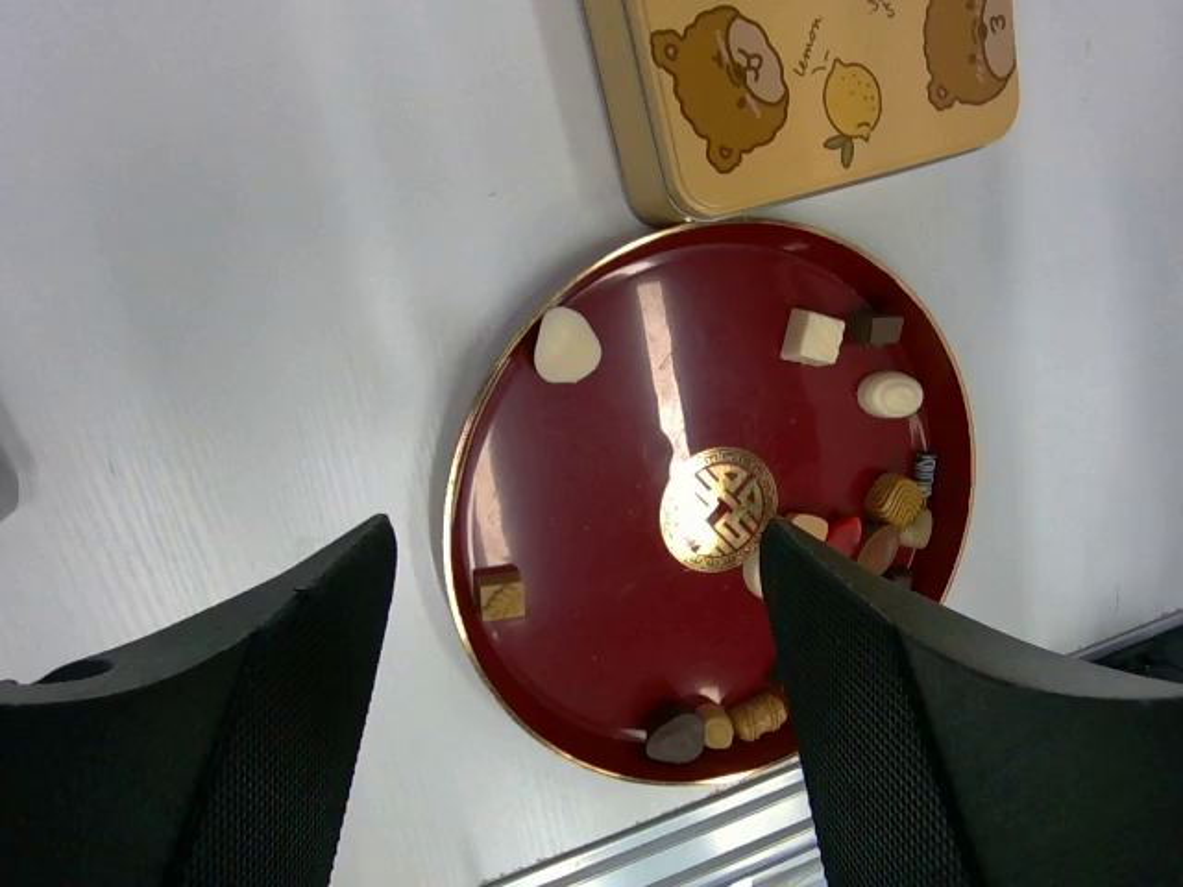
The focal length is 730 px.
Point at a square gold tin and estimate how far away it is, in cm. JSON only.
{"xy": [745, 102], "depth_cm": 29.7}
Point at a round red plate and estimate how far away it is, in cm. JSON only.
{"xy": [625, 632], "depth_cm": 39.2}
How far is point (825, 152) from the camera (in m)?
0.312
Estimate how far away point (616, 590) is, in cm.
38.5
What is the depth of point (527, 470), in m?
0.357
